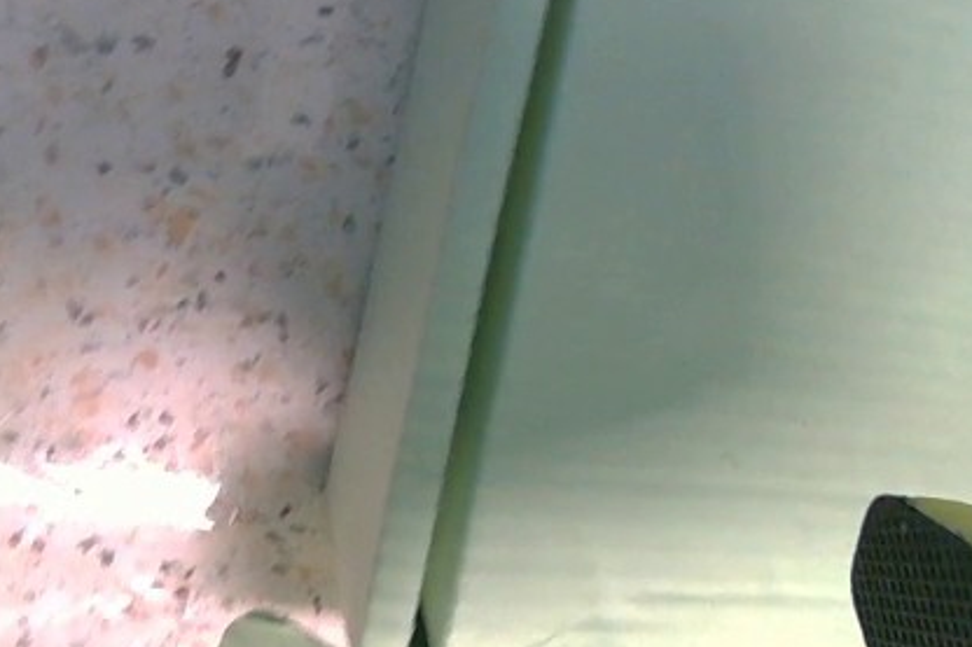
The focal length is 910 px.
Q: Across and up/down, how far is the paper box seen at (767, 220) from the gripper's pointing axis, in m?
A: The in-plane displacement from the gripper axis to the paper box seen at (767, 220) amounts to 0.042 m right and 0.022 m up.
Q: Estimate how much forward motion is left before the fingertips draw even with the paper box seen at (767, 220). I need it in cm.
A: About 3.0 cm, forward only.
